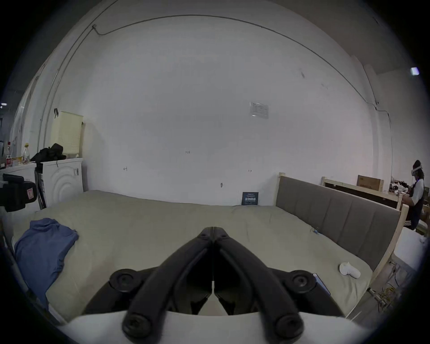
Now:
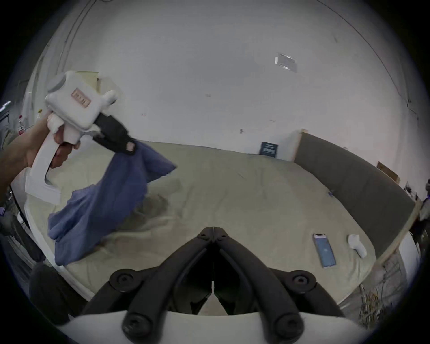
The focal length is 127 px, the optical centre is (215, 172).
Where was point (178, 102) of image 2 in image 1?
[159, 159]
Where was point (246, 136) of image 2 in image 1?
[226, 188]
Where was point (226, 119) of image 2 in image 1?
[206, 174]
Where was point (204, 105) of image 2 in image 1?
[184, 162]
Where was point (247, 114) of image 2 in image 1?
[226, 167]
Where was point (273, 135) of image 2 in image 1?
[252, 184]
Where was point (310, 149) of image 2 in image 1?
[289, 191]
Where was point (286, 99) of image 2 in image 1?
[261, 147]
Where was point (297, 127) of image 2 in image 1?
[274, 172]
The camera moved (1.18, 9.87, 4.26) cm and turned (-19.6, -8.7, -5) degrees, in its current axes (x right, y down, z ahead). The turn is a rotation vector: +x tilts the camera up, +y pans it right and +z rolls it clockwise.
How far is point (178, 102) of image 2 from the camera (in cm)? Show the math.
Match in image 1: (159, 159)
Lens distortion: too large to triangulate
Depth by eye ~ 101.9 cm
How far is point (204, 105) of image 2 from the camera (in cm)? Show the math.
Match in image 1: (184, 162)
Lens distortion: too large to triangulate
Depth by eye ~ 102.7 cm
